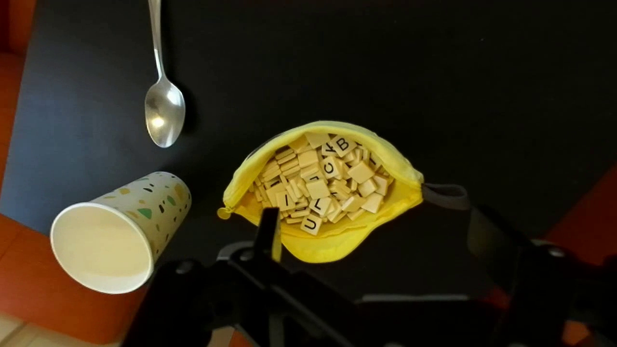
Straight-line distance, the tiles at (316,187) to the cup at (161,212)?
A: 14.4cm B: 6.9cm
A
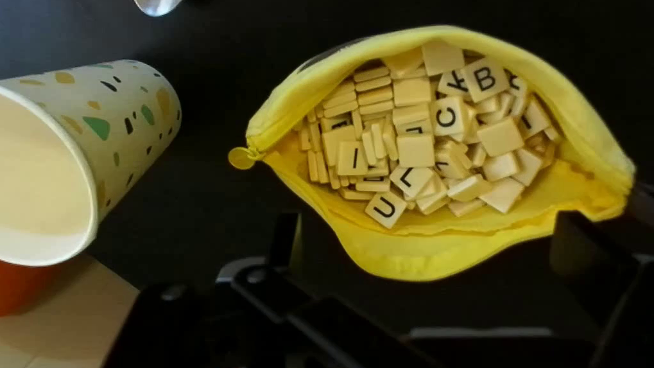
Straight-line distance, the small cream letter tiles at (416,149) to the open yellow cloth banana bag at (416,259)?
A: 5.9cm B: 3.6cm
A
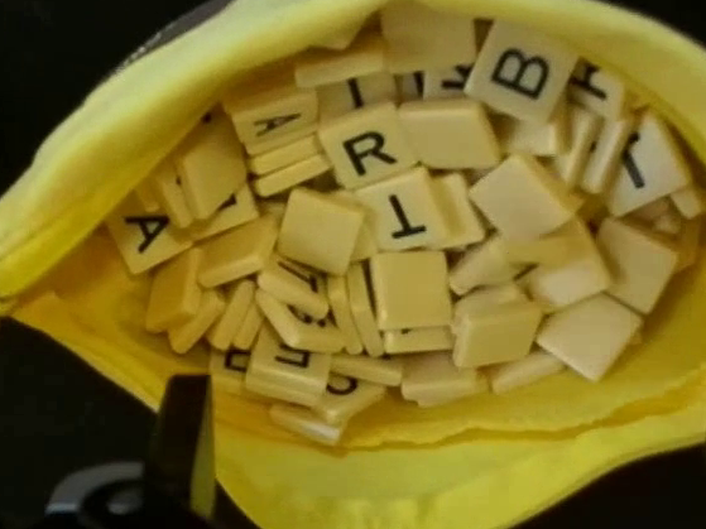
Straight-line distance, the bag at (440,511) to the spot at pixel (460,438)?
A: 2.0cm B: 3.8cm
A
